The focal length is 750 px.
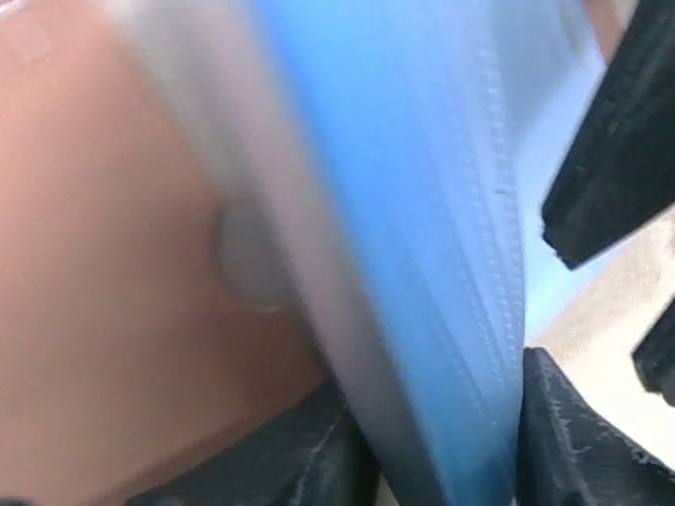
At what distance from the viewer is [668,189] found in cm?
12.6

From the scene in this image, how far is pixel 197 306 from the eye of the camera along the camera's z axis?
0.448 feet

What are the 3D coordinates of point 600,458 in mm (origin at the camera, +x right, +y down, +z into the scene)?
(30, 24, 83)

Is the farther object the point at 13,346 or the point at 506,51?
the point at 506,51

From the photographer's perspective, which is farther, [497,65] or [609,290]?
[609,290]

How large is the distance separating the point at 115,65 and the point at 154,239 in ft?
0.092

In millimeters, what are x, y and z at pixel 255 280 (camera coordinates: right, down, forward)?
(-14, 5, 141)

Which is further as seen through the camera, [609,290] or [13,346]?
[609,290]

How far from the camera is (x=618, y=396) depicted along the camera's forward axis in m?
0.195

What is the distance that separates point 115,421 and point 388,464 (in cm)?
4.6

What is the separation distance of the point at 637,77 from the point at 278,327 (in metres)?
0.078

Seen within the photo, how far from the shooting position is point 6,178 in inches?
4.74

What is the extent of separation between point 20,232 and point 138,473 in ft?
0.146

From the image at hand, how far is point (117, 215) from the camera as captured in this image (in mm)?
128

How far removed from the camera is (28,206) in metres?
0.122

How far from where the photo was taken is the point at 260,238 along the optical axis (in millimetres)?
140

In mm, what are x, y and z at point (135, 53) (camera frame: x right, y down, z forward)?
(-31, -31, 125)

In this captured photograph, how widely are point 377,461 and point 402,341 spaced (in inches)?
0.73

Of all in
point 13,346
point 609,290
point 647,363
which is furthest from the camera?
point 609,290

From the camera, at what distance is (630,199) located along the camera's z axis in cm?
12.4

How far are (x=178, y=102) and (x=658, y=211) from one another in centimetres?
8.5

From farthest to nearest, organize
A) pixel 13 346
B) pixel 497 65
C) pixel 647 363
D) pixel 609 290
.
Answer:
pixel 609 290
pixel 497 65
pixel 13 346
pixel 647 363

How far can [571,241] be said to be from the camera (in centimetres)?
12.7
